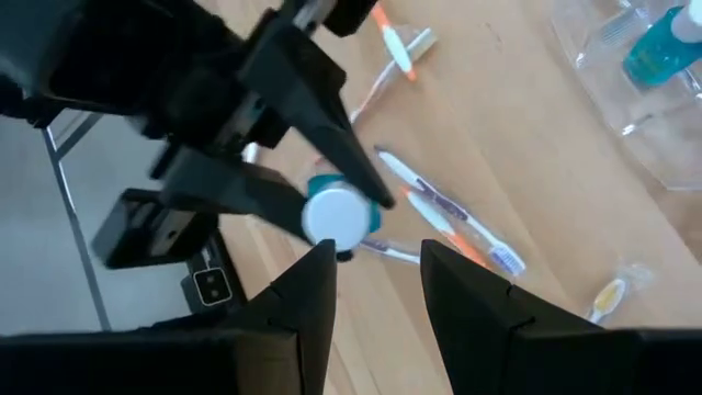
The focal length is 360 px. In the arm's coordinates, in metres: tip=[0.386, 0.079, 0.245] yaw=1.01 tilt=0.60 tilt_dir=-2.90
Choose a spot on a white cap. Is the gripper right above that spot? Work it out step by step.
White cap: at (337, 209)
Spot straight below the gripper: (479, 226)
Offset right in the image: about -0.019 m
Offset up in the image: about 0.014 m
Image right, in the arm's axes = (cos(yaw), sin(yaw)) = (cos(1.01), sin(1.01)) = (0.532, 0.847)
Image up, in the arm's axes = (-sin(yaw), cos(yaw)) = (-0.847, 0.532)
Move = offset right * image right + offset up * image up = -0.019 * (0.532, 0.847) + 0.014 * (-0.847, 0.532) = (-0.022, -0.009) m
Target = tip + move = (0.386, 0.079) + (-0.022, -0.009) = (0.364, 0.070) m
Distance to move = sqrt((-0.022)^2 + (-0.009)^2) = 0.024 m
Lined up (within 0.02 m)? 0.024 >= 0.02, so no
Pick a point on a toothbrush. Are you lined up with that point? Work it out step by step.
Toothbrush: at (502, 254)
Spot straight below the gripper: (479, 226)
Offset right in the image: about 0.020 m
Offset up in the image: about -0.025 m
Image right, in the arm's axes = (cos(yaw), sin(yaw)) = (cos(1.01), sin(1.01)) = (0.532, 0.847)
Image up, in the arm's axes = (-sin(yaw), cos(yaw)) = (-0.847, 0.532)
Move = offset right * image right + offset up * image up = 0.020 * (0.532, 0.847) + (-0.025) * (-0.847, 0.532) = (0.032, 0.004) m
Target = tip + move = (0.386, 0.079) + (0.032, 0.004) = (0.418, 0.083) m
Distance to move = sqrt(0.032^2 + 0.004^2) = 0.032 m
Lined up (within 0.02 m)? 0.032 >= 0.02, so no
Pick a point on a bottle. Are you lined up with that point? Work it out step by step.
Bottle: at (666, 49)
Spot straight below the gripper: (479, 226)
Offset right in the image: about 0.126 m
Offset up in the image: about 0.123 m
Image right, in the arm's axes = (cos(yaw), sin(yaw)) = (cos(1.01), sin(1.01)) = (0.532, 0.847)
Image up, in the arm's axes = (-sin(yaw), cos(yaw)) = (-0.847, 0.532)
Move = offset right * image right + offset up * image up = 0.126 * (0.532, 0.847) + 0.123 * (-0.847, 0.532) = (-0.037, 0.172) m
Target = tip + move = (0.386, 0.079) + (-0.037, 0.172) = (0.349, 0.251) m
Distance to move = sqrt((-0.037)^2 + 0.172^2) = 0.176 m
Lined up (within 0.02 m)? 0.176 >= 0.02, so no
